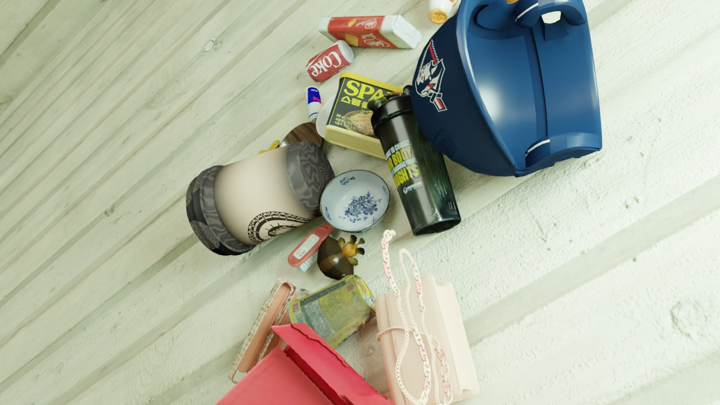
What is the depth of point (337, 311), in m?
0.709
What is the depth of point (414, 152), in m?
0.713
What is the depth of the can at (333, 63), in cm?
108.2
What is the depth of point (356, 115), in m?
0.834
